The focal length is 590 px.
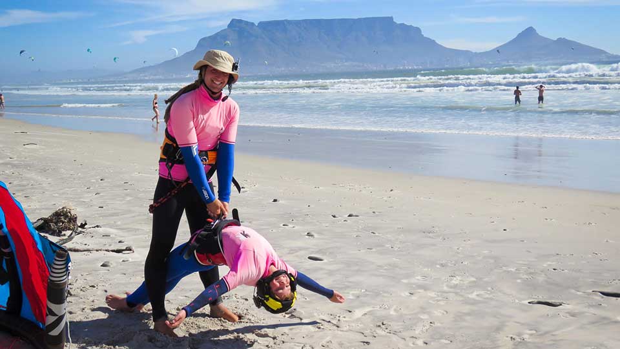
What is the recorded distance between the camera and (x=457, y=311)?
3881 mm

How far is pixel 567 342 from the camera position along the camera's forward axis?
133 inches

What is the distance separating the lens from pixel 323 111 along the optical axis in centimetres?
2475

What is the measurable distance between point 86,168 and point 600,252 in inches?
294

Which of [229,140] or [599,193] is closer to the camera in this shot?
[229,140]

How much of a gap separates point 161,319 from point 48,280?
0.89m

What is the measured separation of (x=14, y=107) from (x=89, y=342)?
3391 cm

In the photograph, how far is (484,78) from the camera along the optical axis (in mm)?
46469

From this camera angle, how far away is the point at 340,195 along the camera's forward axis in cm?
786

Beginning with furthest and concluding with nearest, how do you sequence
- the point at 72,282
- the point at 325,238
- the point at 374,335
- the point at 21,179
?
1. the point at 21,179
2. the point at 325,238
3. the point at 72,282
4. the point at 374,335

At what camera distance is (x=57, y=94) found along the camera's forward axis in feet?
169

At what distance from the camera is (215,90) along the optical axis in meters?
3.29

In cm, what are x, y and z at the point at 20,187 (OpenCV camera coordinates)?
(-369, 16, 751)

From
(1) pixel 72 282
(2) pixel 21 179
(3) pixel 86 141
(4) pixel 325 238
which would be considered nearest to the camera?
(1) pixel 72 282

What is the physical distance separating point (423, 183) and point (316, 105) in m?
19.6

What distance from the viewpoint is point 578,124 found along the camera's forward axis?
17.0 metres

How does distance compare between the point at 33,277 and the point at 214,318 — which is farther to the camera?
the point at 214,318

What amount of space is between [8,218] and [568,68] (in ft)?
170

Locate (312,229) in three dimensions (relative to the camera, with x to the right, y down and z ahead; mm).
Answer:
(29, 547, 5906)

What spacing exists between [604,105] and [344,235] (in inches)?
767

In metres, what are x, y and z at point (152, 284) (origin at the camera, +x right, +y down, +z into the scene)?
(-0.92, 0.64, 3.45)

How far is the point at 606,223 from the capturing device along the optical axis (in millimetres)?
6410

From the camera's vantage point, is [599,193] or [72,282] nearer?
[72,282]
